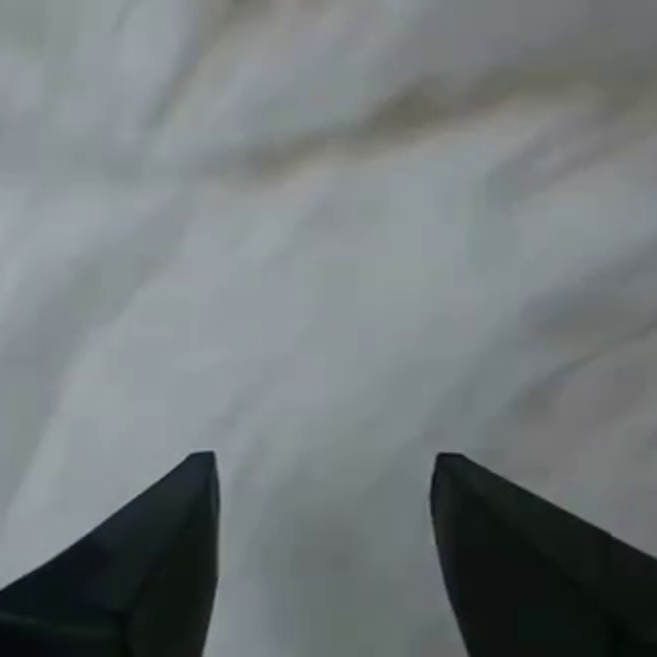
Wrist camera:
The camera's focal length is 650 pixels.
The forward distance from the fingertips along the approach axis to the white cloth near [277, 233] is 9.2cm.
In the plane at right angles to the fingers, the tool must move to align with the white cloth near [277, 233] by 0.7cm left and 2.5cm up.
